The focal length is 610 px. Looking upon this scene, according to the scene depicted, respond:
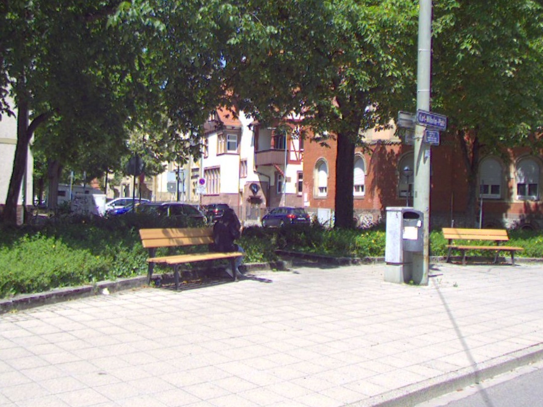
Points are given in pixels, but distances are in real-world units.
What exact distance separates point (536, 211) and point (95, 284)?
3444cm

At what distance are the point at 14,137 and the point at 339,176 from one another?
16420 millimetres

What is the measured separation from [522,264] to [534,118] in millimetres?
3872

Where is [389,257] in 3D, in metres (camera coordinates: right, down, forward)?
(2.09, 0.95, 11.51)

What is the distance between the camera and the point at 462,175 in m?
37.8

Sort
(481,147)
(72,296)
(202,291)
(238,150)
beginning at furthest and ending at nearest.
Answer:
(238,150)
(481,147)
(202,291)
(72,296)

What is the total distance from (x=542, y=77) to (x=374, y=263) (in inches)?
376

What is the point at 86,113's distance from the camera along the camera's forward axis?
1641 centimetres

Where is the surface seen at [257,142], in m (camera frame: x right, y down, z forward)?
(-1.44, -5.53, 58.33)

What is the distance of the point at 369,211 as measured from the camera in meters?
37.9

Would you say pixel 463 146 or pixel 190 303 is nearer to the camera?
pixel 190 303

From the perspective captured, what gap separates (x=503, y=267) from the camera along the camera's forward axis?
1475cm

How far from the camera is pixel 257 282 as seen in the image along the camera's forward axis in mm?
9717

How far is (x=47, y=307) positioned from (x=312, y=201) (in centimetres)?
3822

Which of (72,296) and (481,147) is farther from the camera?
(481,147)

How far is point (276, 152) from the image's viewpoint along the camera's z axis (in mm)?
55305

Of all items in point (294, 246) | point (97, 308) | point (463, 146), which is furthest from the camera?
point (463, 146)

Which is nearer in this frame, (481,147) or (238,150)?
(481,147)

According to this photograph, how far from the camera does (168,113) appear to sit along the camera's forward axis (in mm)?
14827

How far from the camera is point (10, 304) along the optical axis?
6392mm

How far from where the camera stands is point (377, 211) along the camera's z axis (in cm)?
3719

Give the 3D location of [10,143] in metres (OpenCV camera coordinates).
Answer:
(-12.46, -2.75, 27.87)

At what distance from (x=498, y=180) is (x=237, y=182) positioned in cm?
2839
